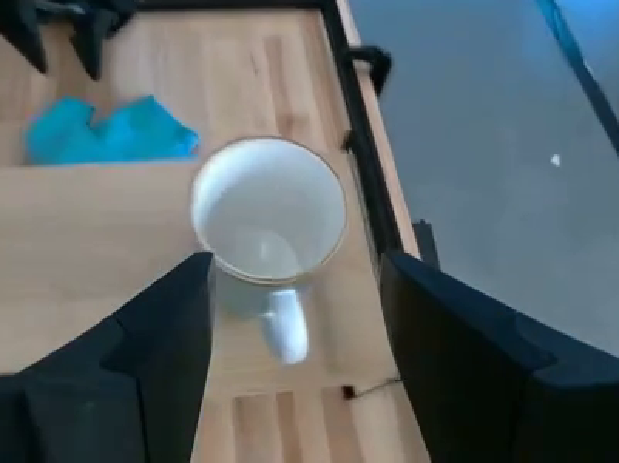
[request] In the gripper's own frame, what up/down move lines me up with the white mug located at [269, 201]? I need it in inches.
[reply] 2.4 in down
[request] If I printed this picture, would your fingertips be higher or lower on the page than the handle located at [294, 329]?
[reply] higher
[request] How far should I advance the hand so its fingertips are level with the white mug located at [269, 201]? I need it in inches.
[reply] 7.4 in
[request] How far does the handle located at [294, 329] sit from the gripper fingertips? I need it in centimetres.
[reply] 18.7 cm
